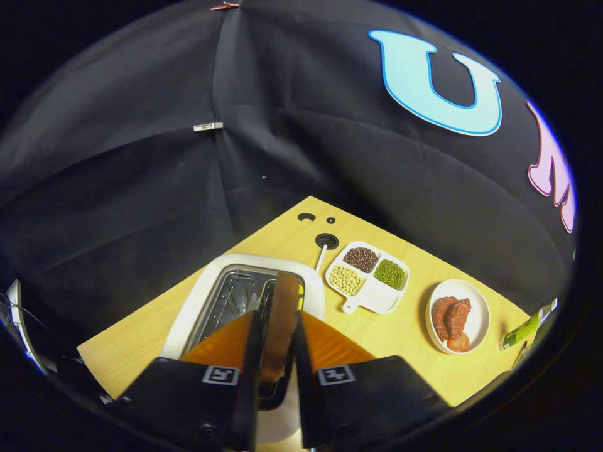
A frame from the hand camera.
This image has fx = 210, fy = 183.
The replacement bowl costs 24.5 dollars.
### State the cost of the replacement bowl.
The replacement bowl costs 24.5 dollars.

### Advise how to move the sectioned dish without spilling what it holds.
Keep it level and move slowly.

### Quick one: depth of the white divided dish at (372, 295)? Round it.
About 13 inches.

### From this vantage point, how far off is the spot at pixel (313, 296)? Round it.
About 6 inches.

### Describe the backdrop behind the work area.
It is dark, creased fabric with large letters on it.

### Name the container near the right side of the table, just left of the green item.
A white bowl

